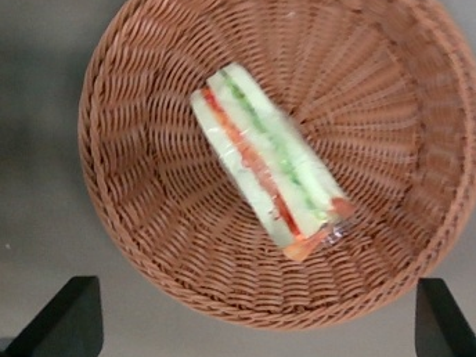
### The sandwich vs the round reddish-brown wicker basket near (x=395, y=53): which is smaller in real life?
the sandwich

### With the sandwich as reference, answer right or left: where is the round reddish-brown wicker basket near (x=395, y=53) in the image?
right

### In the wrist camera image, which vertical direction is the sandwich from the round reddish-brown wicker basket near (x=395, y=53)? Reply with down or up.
down

